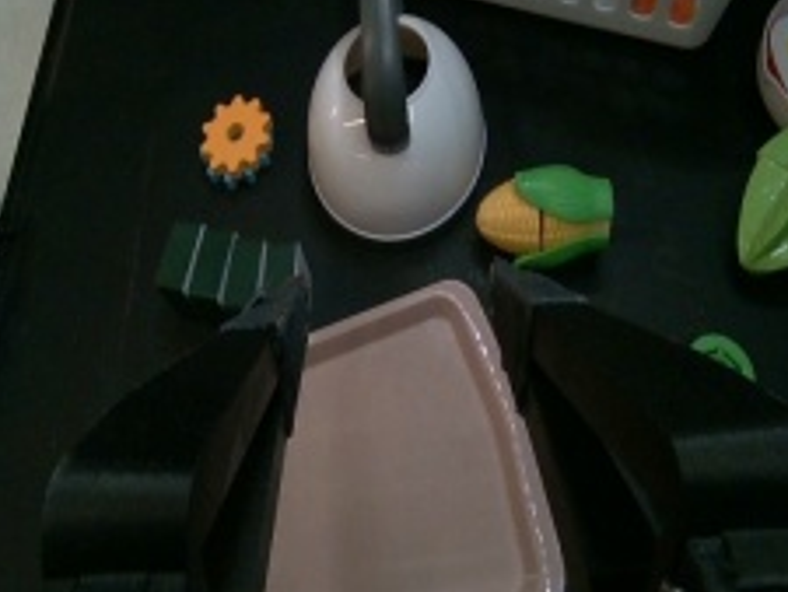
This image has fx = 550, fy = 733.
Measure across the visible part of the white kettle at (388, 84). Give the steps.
Actual span ≈ 10.2 cm
Edge pixels: (316, 84), (474, 84)
Span in pixels = 474 - 316 = 158 px
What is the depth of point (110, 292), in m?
0.386
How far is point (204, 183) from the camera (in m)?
0.414
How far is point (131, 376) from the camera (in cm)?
35.7
